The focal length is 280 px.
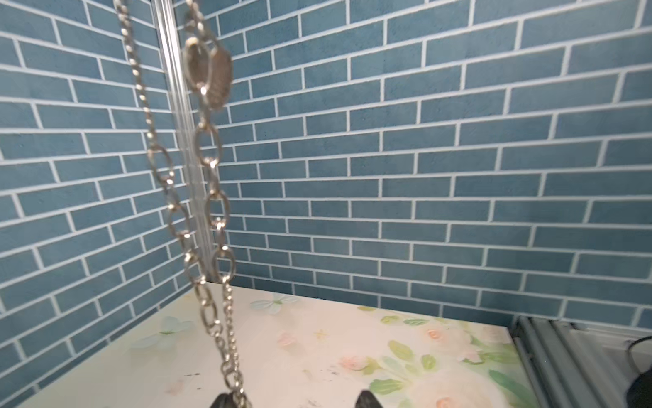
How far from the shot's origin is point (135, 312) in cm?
57.5

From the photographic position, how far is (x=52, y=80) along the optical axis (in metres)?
0.45

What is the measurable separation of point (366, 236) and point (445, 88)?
11.20 inches

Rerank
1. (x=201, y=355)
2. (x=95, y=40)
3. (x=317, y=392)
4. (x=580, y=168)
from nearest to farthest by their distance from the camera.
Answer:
(x=317, y=392) < (x=201, y=355) < (x=580, y=168) < (x=95, y=40)

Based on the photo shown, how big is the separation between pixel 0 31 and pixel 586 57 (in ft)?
2.77

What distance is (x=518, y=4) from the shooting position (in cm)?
47.0

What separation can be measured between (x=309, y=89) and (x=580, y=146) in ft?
1.47

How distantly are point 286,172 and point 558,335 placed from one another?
573mm

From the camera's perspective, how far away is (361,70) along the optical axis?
54.9cm

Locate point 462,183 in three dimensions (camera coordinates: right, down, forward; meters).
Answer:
(0.237, -0.028, 0.531)

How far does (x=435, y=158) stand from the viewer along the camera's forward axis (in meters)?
0.54

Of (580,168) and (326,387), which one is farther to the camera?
(580,168)

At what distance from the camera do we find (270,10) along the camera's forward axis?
0.58 meters

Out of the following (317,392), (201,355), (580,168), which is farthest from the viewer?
(580,168)

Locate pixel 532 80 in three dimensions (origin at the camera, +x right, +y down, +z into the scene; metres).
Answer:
(0.304, -0.168, 0.479)

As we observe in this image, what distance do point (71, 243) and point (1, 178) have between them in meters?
0.14

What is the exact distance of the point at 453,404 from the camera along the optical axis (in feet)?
1.21

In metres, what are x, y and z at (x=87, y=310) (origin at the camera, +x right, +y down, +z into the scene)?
(-0.465, 0.192, 0.475)

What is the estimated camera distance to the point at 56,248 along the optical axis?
435 millimetres

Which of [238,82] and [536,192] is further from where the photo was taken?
[238,82]

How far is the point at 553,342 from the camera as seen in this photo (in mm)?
473

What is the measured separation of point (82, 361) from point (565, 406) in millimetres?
773

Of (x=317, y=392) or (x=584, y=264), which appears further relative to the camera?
(x=584, y=264)
